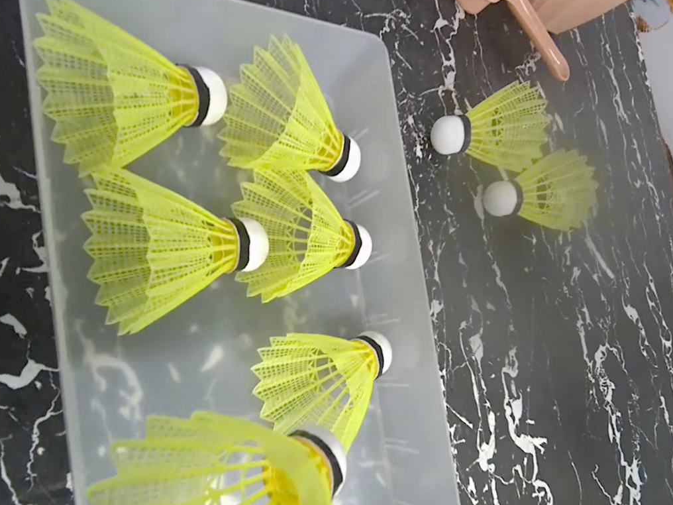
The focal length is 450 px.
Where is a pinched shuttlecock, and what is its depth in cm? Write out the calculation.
Position in the image: (122, 97)
Endpoints: (78, 166), (141, 41)
Apparent span = sqrt((141 - 78)^2 + (166 - 41)^2) = 140 px
Actual span ≈ 5.5 cm
Distance = focal length * actual span / apparent span = 450 * 5.5 / 140 = 17.7 cm
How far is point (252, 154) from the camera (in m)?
0.230
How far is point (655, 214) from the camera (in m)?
0.531
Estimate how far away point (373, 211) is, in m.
0.261
